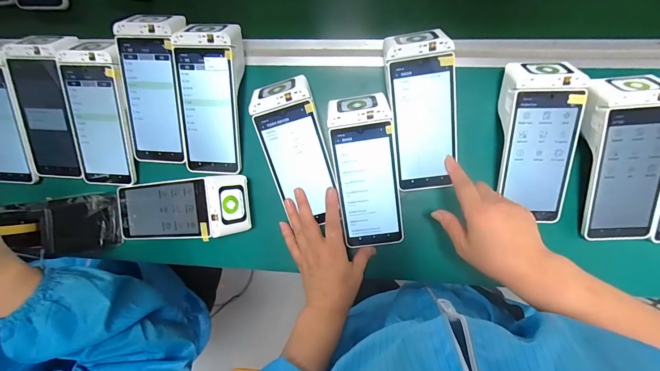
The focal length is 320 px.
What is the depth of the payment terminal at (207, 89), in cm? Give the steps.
Opposite edges: (207, 23), (207, 173)
Physical span ≈ 20.4 cm
Span in the image = 173 − 23 = 150 px
Depth = focal length × physical span / span in the image = 320 × 20.4 / 150 = 43.5 cm
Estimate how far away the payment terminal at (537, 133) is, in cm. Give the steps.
Opposite edges: (570, 63), (537, 221)
Physical span ≈ 20.6 cm
Span in the image = √((570 − 537)² + (221 − 63)²) = 161 px
Depth = focal length × physical span / span in the image = 320 × 20.6 / 161 = 40.9 cm
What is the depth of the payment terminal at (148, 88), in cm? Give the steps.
Opposite edges: (149, 15), (147, 161)
Physical span ≈ 20.0 cm
Span in the image = √((149 − 147)² + (161 − 15)²) = 146 px
Depth = focal length × physical span / span in the image = 320 × 20.0 / 146 = 43.8 cm
